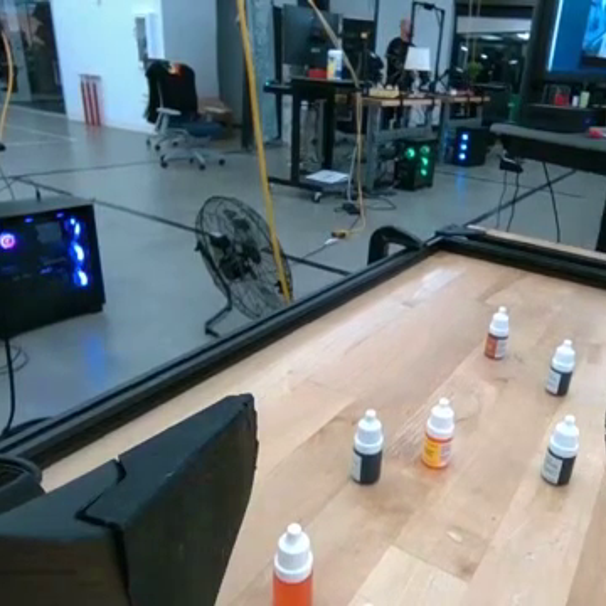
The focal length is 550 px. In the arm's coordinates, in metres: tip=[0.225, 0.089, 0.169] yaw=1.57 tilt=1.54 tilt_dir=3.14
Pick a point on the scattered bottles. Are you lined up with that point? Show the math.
Scattered bottles: at (436, 433)
Spot straight below the gripper: below the image
Gap right in the image ≈ 0.041 m
Gap up in the image ≈ 0.211 m
Image right, in the arm's axes = (cos(yaw), sin(yaw)) = (cos(1.57), sin(1.57)) = (0.001, 1.000)
Image up, in the arm's axes = (-sin(yaw), cos(yaw)) = (-1.000, 0.001)
Move = gap right × image right + gap up × image up = 0.041 × (0.001, 1.000) + 0.211 × (-1.000, 0.001) = (-0.211, 0.041) m
Goal = tip + move = (0.225, 0.089) + (-0.211, 0.041) = (0.014, 0.130) m
Length of the move = √((-0.211)² + 0.041²) = 0.215 m
Lined up (within 0.02 m)? 0.215 ≥ 0.02, so no
